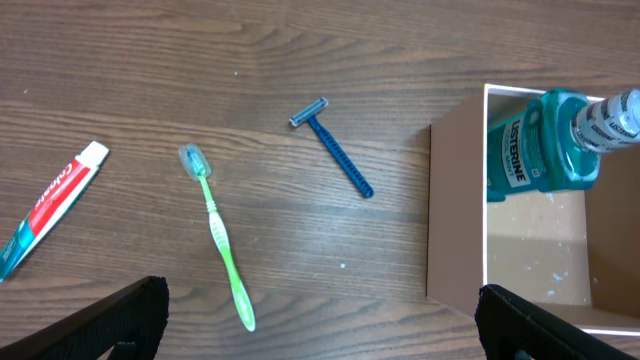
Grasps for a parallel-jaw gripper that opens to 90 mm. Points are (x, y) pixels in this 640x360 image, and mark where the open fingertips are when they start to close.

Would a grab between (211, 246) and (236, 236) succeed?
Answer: Yes

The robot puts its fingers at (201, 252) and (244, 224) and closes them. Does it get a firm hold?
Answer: Yes

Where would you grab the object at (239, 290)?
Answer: [[205, 243], [238, 229]]

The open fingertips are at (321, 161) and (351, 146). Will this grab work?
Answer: Yes

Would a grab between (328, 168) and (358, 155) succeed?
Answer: Yes

